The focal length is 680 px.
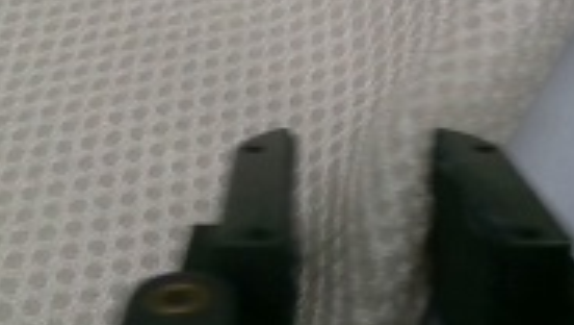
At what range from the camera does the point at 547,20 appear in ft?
0.38

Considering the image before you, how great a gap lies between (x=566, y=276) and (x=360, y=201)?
0.126 feet

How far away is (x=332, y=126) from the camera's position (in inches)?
4.98

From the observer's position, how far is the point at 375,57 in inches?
5.24

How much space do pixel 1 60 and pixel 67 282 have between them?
0.191ft

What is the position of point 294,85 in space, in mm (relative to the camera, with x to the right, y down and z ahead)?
(2, -15, 136)

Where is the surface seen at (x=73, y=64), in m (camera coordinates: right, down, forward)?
(-0.045, -0.021, 0.142)

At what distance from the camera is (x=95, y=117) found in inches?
5.20

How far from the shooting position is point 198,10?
0.15 meters

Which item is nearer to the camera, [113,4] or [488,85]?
[488,85]

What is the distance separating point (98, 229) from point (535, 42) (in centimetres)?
8.1

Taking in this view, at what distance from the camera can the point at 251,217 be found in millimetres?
80

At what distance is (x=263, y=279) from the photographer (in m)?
0.07

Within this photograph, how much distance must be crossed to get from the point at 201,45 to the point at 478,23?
0.195 feet

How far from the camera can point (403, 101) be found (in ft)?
0.37

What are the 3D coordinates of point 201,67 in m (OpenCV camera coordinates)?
(-0.018, -0.020, 0.141)

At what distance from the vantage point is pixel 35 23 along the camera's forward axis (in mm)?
151

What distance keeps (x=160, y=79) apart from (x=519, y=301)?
8.9 cm

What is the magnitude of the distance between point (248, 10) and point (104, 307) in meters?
0.07
